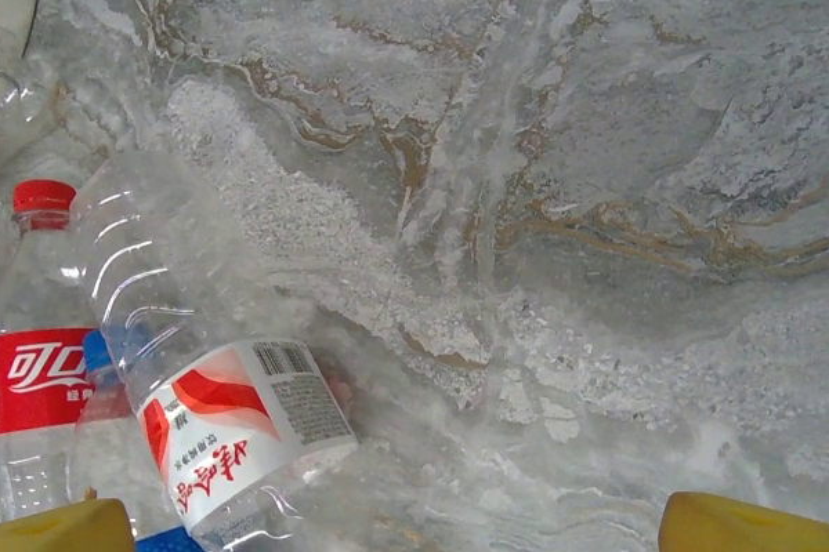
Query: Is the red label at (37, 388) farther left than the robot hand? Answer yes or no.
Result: Yes.
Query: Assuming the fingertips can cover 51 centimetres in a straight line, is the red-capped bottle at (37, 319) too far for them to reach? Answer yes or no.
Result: No.
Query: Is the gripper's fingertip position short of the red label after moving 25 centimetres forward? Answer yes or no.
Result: No.
